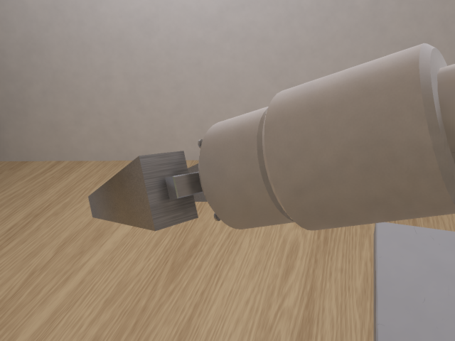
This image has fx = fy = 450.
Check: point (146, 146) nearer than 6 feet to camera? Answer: Nope.
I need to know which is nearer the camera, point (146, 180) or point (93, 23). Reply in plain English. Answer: It's point (146, 180).
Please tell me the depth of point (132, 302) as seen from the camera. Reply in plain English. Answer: Looks like 4.9 feet.
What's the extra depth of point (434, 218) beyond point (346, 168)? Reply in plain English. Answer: The gap is 5.8 feet.
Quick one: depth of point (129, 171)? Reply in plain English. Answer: Somewhere near 0.7 feet.
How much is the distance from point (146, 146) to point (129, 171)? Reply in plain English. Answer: Close to 7.5 feet.
